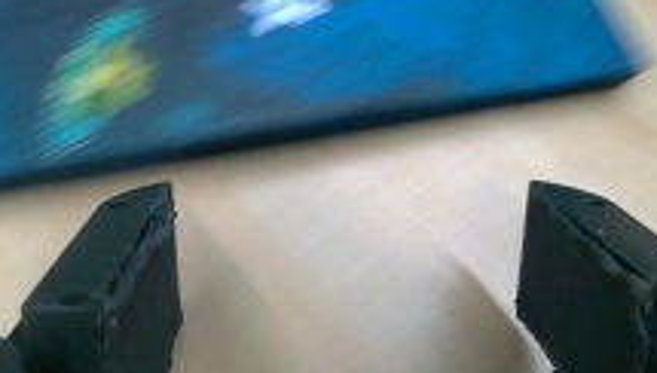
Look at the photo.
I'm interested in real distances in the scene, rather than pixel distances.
distance pixel [551, 212] to pixel [212, 371]:
5.6 centimeters
depth at pixel [551, 212]:
8.7 centimeters
pixel [582, 243] z distance from camera:
7.9 centimeters
pixel [288, 236] z distance from camera:
11.5 centimeters
pixel [392, 353] distance from lens:
10.8 centimeters
